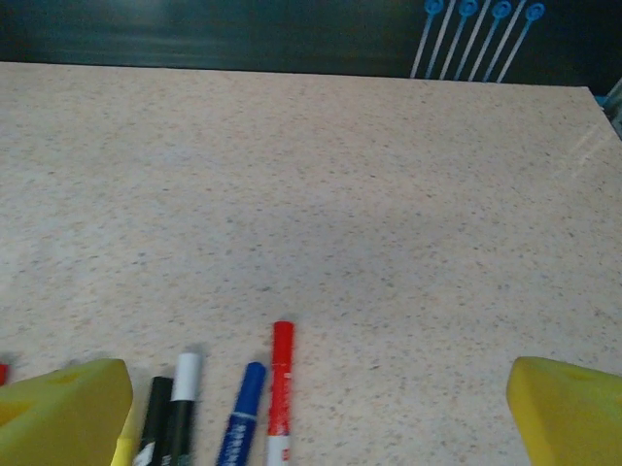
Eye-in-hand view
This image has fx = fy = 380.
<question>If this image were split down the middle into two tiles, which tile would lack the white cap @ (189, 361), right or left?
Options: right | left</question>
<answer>right</answer>
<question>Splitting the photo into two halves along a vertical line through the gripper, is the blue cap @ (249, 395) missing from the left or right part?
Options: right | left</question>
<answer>right</answer>
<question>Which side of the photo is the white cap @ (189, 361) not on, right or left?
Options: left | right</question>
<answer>right</answer>
